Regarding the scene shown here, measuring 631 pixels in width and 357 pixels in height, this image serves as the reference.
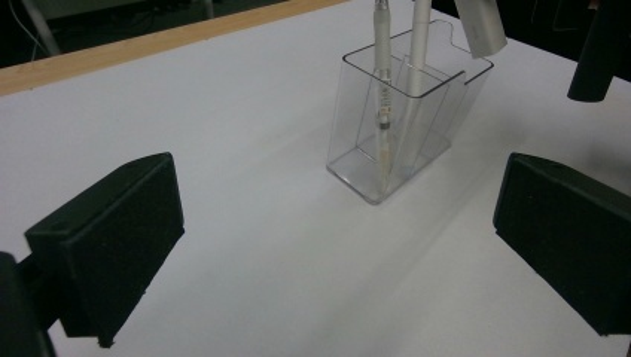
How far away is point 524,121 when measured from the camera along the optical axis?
363mm

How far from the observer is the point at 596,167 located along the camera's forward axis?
31.7 centimetres

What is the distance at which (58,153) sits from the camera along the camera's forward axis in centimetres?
27.2

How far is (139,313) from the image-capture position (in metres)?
0.191

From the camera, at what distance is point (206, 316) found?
0.632 ft

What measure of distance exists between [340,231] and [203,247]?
0.098 meters

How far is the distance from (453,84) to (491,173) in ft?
0.424

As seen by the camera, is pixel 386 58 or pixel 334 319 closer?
pixel 334 319

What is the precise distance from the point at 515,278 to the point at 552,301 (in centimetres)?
2.5

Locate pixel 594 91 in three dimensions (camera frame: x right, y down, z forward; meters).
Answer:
(0.218, -0.068, 0.250)

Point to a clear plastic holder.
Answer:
(402, 127)

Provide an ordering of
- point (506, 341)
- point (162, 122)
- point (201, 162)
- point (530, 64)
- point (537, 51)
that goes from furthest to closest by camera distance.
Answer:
point (537, 51) → point (530, 64) → point (162, 122) → point (201, 162) → point (506, 341)

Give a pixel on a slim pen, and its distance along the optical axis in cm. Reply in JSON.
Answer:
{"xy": [383, 82], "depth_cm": 19.7}

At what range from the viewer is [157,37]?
1.527ft

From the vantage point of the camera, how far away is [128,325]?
18.6cm

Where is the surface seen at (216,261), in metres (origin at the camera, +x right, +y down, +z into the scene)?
(-0.067, 0.056, 0.218)

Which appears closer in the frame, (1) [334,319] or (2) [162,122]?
(1) [334,319]

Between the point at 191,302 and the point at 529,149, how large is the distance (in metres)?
0.340

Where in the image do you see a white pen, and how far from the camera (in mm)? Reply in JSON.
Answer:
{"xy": [414, 51], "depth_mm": 255}

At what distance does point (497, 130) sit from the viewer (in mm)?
348
